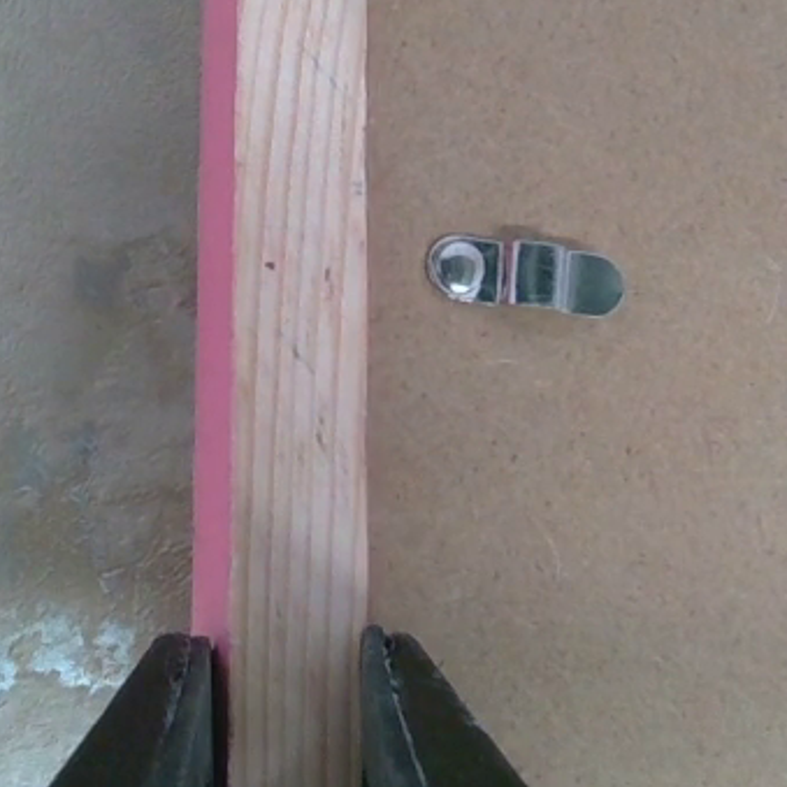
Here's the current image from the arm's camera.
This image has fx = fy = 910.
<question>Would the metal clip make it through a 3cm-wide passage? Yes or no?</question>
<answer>Yes.</answer>
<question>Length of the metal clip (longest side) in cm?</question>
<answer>3.4</answer>
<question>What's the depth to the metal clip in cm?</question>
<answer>15.1</answer>
